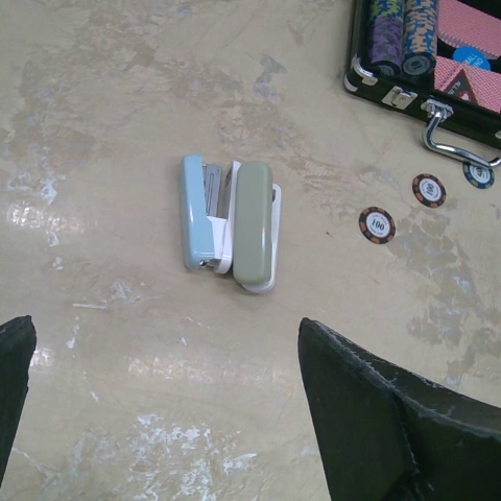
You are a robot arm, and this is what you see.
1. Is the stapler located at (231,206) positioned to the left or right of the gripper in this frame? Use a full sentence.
To bring the tool in line with the stapler located at (231,206), nudge it right.
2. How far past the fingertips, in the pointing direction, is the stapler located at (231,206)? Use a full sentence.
The fingertips would come level with the stapler located at (231,206) after a forward move of 206 mm.
